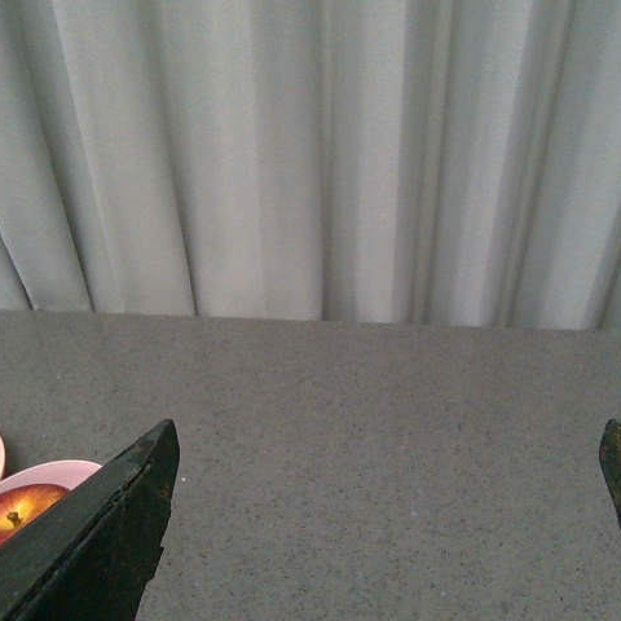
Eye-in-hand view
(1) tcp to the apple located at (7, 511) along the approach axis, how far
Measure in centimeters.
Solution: approximately 16.9 centimeters
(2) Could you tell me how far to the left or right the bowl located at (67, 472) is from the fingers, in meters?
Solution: left by 0.225 meters
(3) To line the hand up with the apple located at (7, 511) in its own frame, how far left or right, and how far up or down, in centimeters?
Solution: left by 24.5 centimeters, down by 23.4 centimeters
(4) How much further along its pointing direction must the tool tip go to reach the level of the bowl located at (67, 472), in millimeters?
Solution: approximately 216 millimeters
